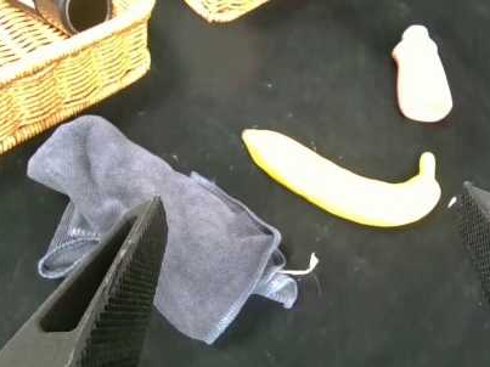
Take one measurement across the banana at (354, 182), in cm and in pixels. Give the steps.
Real size: about 15.6 cm
Endpoints: (264, 170), (439, 194)
Size in the image = sqrt((439 - 264)^2 + (194 - 170)^2) = 177 px
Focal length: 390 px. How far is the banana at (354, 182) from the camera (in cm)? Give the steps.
Depth = focal length * real size / size in the image = 390 * 15.6 / 177 = 34.4 cm
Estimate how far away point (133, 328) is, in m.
0.093
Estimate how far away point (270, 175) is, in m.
0.324
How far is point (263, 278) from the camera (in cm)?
25.1
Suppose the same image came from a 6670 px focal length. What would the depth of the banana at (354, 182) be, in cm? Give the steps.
Depth = focal length * real size / size in the image = 6670 * 15.6 / 177 = 587.9 cm
